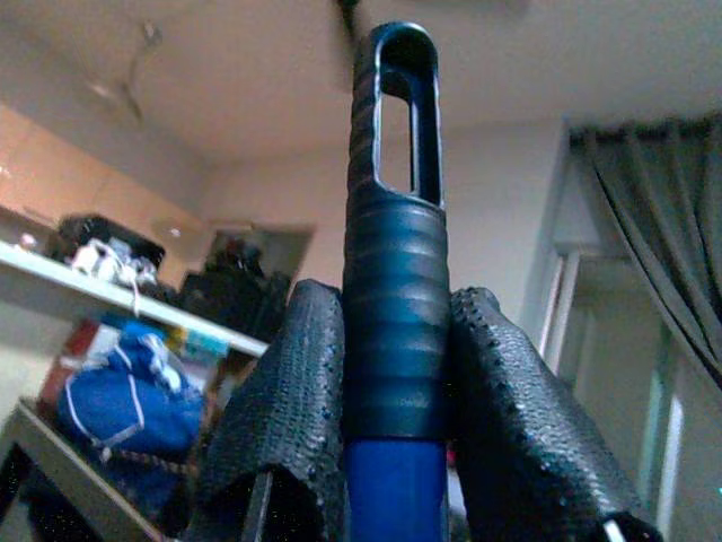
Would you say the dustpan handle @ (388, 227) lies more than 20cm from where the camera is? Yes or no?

No.

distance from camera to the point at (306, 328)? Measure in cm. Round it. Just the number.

8

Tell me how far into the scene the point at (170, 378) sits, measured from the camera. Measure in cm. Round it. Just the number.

104

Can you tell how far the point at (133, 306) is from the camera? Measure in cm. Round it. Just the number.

108

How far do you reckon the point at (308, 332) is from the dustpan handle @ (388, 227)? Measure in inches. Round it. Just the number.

1

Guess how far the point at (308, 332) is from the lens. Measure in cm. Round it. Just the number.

7

